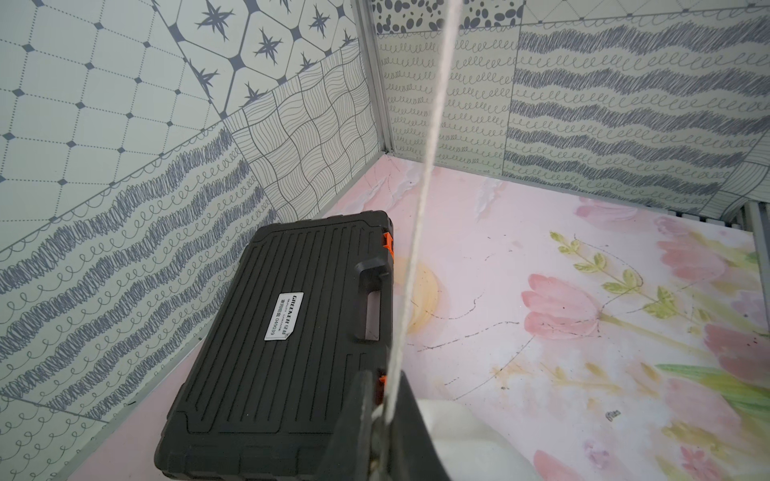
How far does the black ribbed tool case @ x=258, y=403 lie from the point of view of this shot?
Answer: The distance between the camera and the black ribbed tool case comes out to 31.9 centimetres.
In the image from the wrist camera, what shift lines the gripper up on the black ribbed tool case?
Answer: The in-plane displacement between the gripper axis and the black ribbed tool case amounts to 14.4 centimetres to the left and 22.3 centimetres down.
